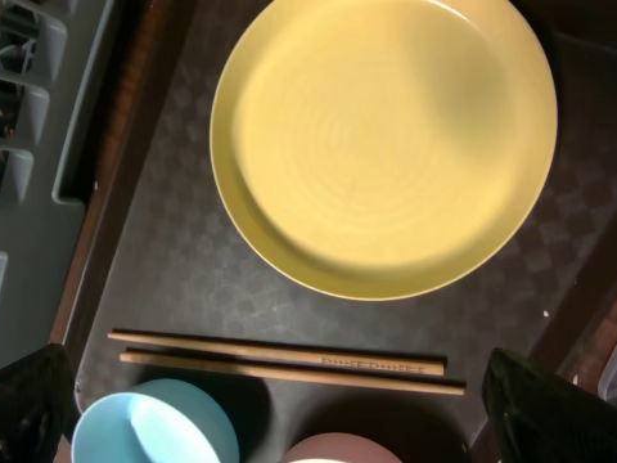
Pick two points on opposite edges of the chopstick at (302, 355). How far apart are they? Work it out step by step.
Actual span ≈ 24.0 cm
Edges: (108, 336), (443, 369)
Span in the image = sqrt((443 - 108)^2 + (369 - 336)^2) = 337 px
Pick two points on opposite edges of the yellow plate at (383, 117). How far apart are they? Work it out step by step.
Actual span ≈ 18.6 cm
Edges: (211, 149), (553, 149)
Span in the image = 553 - 211 = 342 px
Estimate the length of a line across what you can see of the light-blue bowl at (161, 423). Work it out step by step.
Actual span ≈ 10.1 cm
Edges: (80, 421), (229, 421)
Span in the image = 229 - 80 = 149 px
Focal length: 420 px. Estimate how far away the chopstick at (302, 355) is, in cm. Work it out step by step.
Distance = focal length * actual span / span in the image = 420 * 24.0 / 337 = 29.9 cm
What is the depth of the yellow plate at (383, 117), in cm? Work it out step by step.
Distance = focal length * actual span / span in the image = 420 * 18.6 / 342 = 22.8 cm
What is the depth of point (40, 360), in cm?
8.5
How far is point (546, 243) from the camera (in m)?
0.225
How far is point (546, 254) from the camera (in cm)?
22.5
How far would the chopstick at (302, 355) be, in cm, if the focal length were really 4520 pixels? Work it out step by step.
Distance = focal length * actual span / span in the image = 4520 * 24.0 / 337 = 321.9 cm
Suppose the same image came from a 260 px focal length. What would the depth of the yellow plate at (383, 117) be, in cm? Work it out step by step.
Distance = focal length * actual span / span in the image = 260 * 18.6 / 342 = 14.1 cm
